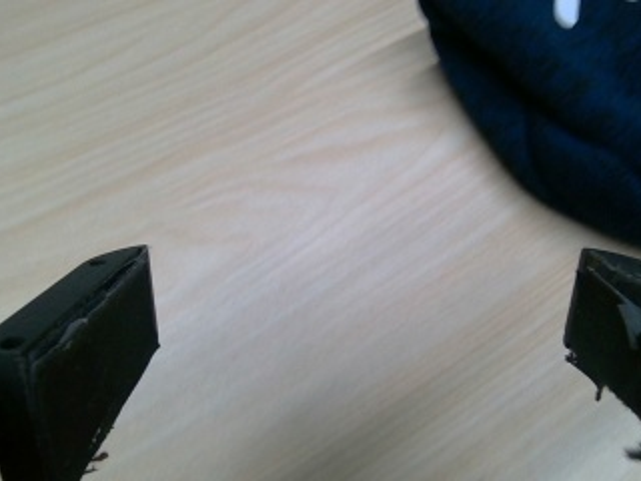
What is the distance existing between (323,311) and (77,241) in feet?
0.34

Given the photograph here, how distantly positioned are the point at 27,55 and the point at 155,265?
0.522 ft

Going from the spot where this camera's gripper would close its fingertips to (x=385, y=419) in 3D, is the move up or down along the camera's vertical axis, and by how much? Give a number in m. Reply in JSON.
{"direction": "down", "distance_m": 0.048}

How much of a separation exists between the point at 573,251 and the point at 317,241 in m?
0.10

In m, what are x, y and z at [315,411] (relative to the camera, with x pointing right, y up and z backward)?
(-0.002, -0.054, -0.137)

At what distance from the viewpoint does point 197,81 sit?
0.706 feet

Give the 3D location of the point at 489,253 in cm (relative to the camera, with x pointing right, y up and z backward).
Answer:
(6.3, -0.5, -16.1)

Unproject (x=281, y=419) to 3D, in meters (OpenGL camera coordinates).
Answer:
(-0.012, -0.057, -0.137)

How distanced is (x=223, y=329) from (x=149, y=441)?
4.1cm

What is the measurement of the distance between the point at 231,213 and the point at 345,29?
12.5 cm

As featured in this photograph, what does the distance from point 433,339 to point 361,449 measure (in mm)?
42

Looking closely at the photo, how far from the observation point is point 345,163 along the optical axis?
0.608 feet

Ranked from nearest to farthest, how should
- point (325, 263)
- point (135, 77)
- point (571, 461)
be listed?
1. point (571, 461)
2. point (325, 263)
3. point (135, 77)

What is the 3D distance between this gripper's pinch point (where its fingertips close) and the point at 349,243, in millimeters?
53

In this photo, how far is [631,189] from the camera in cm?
14.8

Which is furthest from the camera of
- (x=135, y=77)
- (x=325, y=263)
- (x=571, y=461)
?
(x=135, y=77)

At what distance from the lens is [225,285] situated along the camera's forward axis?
0.526 feet

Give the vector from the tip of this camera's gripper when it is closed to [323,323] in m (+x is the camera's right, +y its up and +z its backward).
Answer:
(-0.009, -0.021, -0.038)

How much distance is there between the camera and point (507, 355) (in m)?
0.14

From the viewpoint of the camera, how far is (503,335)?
146mm

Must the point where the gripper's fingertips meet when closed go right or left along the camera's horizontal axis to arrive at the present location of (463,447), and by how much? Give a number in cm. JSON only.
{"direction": "right", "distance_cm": 3.3}

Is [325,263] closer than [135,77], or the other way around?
[325,263]

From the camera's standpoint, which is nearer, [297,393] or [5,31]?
[297,393]

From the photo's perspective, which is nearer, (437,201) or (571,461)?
(571,461)

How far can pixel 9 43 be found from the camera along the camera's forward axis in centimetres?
23.7

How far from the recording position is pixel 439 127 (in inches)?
7.59

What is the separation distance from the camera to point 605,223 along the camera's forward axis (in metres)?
0.16
